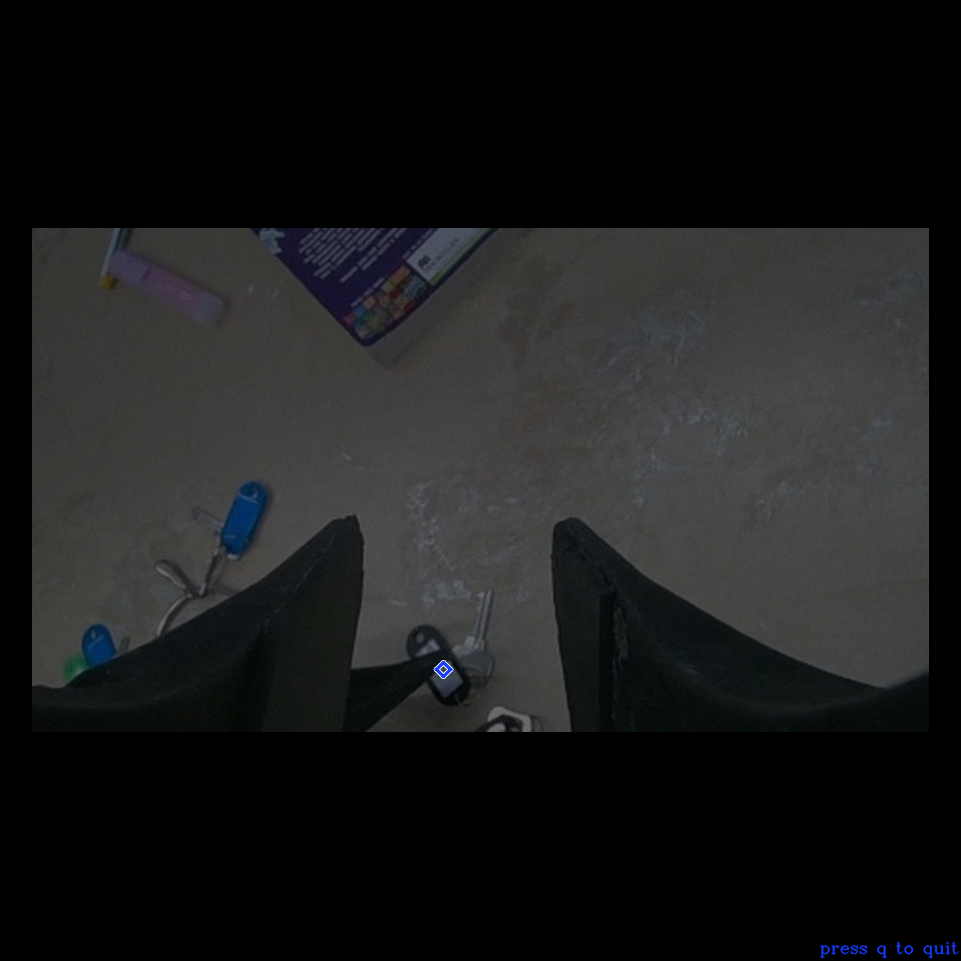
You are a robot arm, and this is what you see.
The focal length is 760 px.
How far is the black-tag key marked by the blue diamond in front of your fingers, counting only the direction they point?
around 86 millimeters

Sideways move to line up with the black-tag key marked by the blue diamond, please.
left: 5 millimeters

